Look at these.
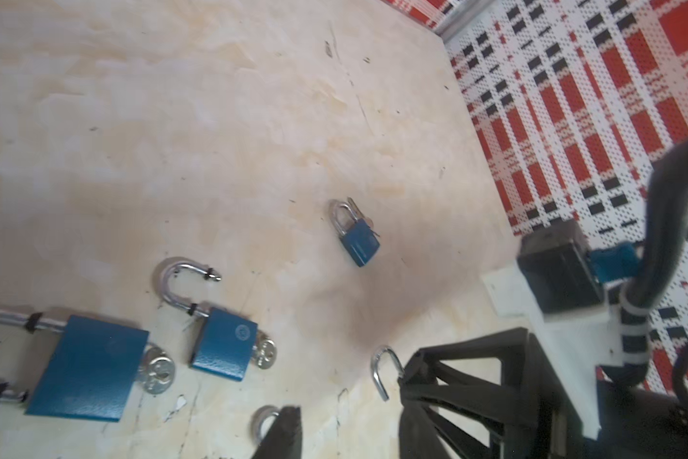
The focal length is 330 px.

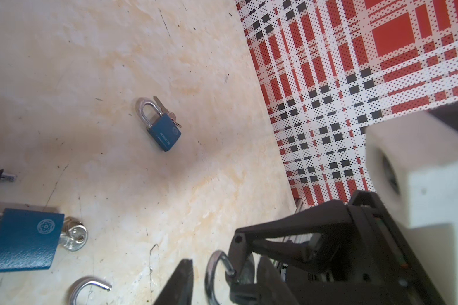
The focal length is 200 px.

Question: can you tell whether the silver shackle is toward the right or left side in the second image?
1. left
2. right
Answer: 1. left

